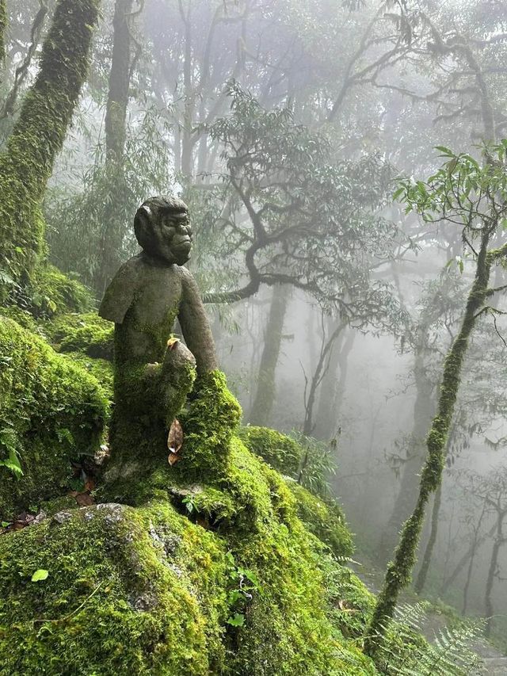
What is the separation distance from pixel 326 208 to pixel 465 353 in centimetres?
916

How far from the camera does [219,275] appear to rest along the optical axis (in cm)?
1120

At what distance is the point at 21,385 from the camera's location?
9.35 feet

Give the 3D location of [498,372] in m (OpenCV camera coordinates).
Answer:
(8.54, 1.19, 15.38)

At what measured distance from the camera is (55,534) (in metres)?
1.68

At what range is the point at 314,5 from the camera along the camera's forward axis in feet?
64.0

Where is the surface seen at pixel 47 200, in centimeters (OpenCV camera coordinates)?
(-433, -289, 930)

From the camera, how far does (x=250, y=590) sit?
2182 millimetres

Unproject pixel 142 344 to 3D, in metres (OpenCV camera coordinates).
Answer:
(-0.68, 0.04, 2.70)

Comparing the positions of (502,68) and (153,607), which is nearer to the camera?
(153,607)

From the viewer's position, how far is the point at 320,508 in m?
5.50

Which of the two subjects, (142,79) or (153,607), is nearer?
(153,607)

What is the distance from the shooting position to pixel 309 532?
4422 mm

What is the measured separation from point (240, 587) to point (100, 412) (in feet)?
5.24

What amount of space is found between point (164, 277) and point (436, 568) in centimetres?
2092

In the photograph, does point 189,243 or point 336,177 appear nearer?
point 189,243

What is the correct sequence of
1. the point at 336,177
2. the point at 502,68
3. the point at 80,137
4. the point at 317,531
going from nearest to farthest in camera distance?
the point at 317,531, the point at 336,177, the point at 502,68, the point at 80,137

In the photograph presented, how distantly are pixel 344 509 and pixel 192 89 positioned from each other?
65.5ft

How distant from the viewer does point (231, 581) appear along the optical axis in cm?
218

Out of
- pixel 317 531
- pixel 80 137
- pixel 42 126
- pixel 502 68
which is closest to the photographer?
pixel 317 531

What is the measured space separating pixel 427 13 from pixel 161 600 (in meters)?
19.2

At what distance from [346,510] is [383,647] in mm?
19076

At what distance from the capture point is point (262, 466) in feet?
12.2
